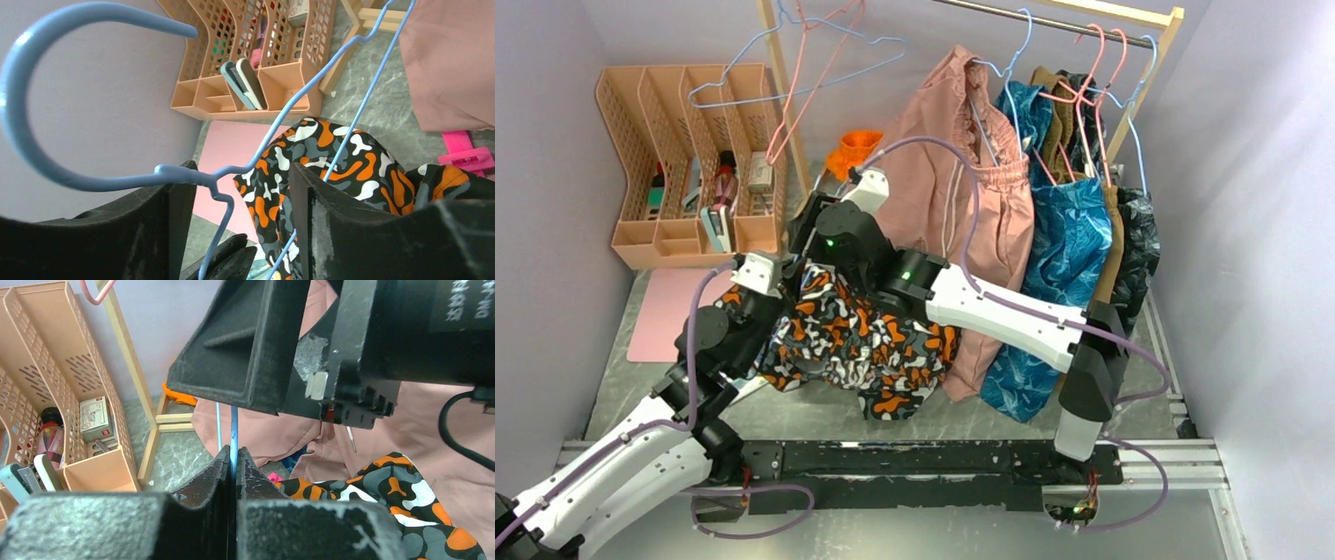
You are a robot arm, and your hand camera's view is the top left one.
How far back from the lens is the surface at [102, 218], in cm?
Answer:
about 7.1cm
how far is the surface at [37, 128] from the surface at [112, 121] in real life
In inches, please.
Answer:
about 4.7in
